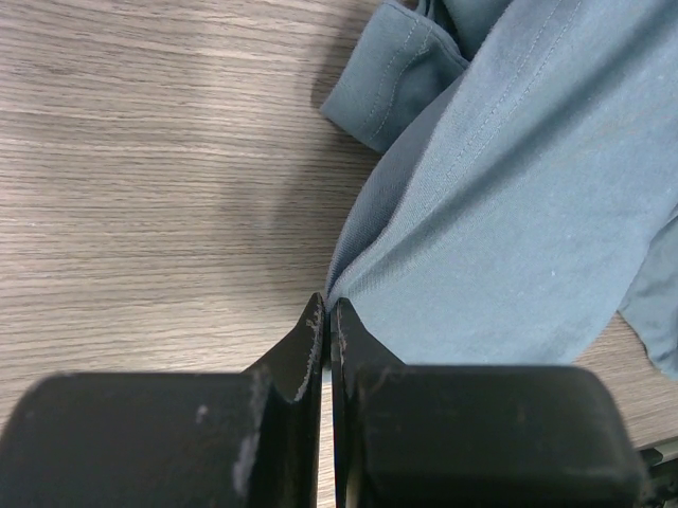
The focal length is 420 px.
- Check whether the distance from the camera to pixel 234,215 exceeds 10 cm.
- yes
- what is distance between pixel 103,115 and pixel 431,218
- 13.0 cm
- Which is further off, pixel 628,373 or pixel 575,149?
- pixel 628,373
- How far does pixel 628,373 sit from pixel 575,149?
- 22.4 cm
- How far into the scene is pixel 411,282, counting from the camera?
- 18.6 cm
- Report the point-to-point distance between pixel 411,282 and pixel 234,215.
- 8.2 cm
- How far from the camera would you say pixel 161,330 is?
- 17.6 cm
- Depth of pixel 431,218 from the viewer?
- 17.1 cm
